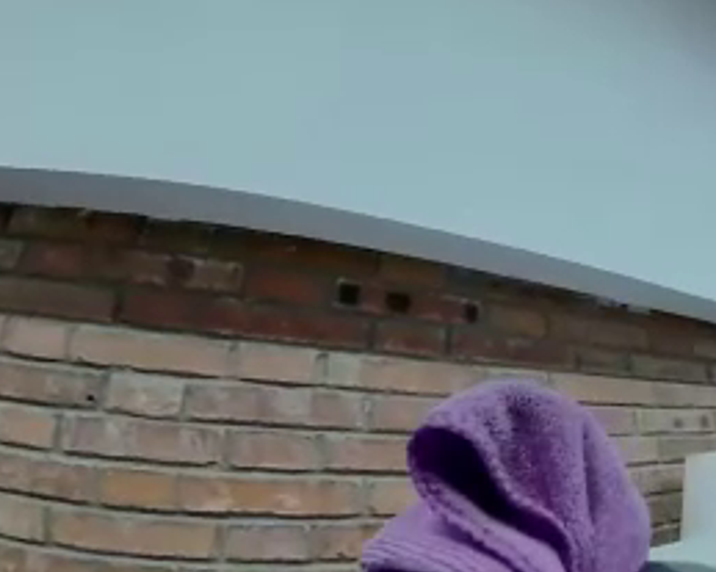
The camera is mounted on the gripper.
Compared with the spot at pixel (255, 551), the spot at pixel (637, 192) is farther from the lens by 12.9cm.
In this photo, of the spot at pixel (275, 51) and the spot at pixel (316, 545), the one closer to the camera is the spot at pixel (316, 545).
The z-distance from the camera to the spot at pixel (653, 272) is 57.9cm.
